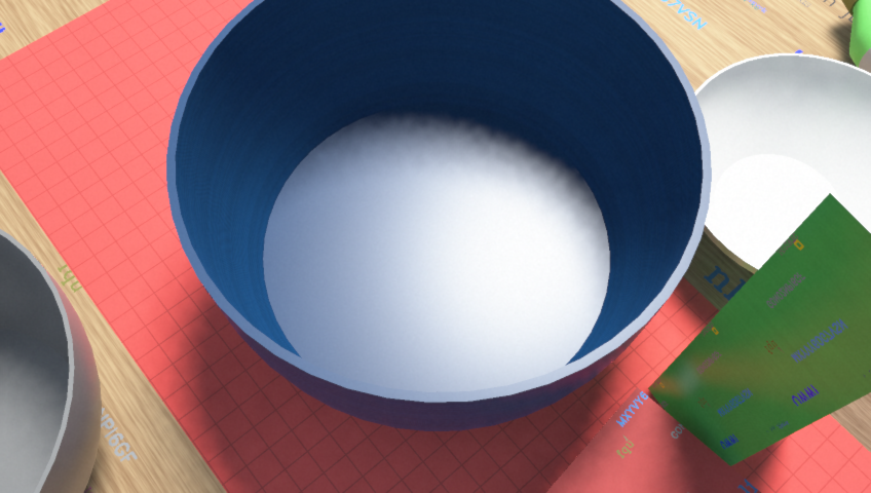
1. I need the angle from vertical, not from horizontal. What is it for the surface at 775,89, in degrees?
34
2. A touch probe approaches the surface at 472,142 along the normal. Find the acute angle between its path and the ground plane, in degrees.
90
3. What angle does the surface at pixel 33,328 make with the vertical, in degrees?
28
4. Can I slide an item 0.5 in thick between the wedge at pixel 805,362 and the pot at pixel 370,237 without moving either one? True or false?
true
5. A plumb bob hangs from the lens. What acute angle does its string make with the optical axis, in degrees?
26
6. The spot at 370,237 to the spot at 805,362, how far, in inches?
9.7
